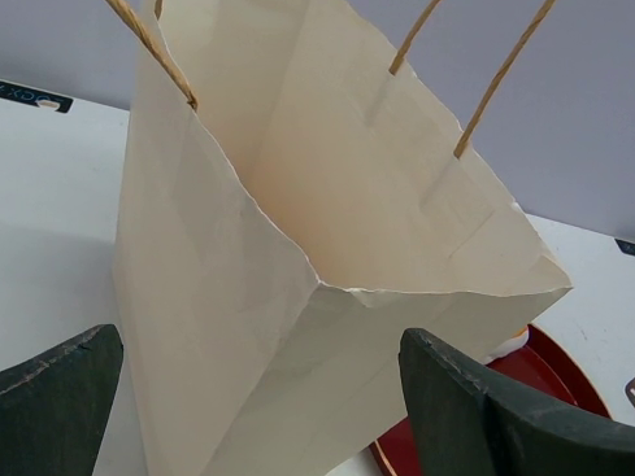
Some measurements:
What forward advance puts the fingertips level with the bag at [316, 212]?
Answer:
21.0 centimeters
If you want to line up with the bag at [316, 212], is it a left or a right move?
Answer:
right
